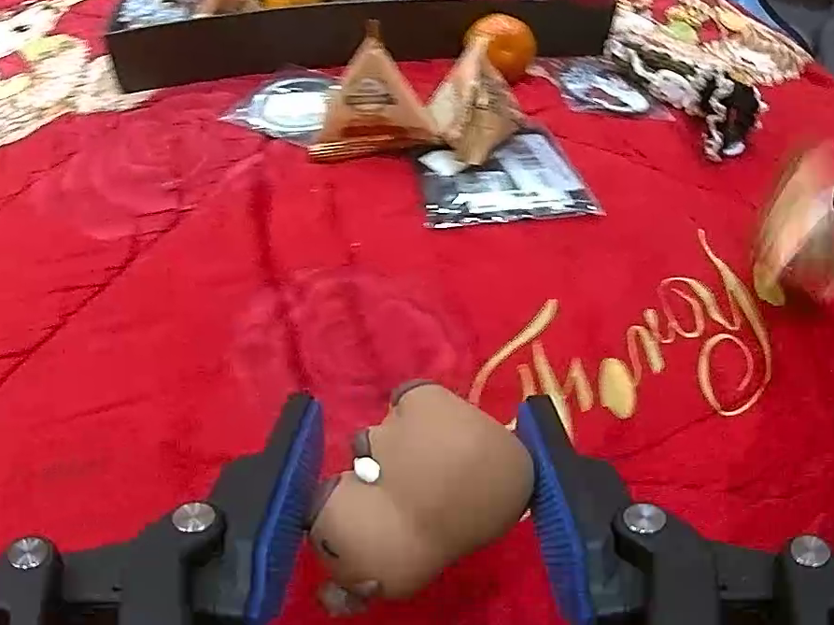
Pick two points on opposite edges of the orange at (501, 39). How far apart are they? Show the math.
True size ≈ 3.8 cm
Opposite edges: (477, 19), (530, 64)
Apparent size = √((530 − 477)² + (64 − 19)²) = 70 px
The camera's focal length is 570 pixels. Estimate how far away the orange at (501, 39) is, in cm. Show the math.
Depth = focal length × true size ÷ apparent size = 570 × 3.8 ÷ 70 = 30.9 cm
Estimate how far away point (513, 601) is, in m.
0.129
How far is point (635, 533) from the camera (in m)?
0.071
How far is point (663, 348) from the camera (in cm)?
18.6
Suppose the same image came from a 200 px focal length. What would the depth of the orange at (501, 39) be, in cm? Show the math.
Depth = focal length × true size ÷ apparent size = 200 × 3.8 ÷ 70 = 10.9 cm
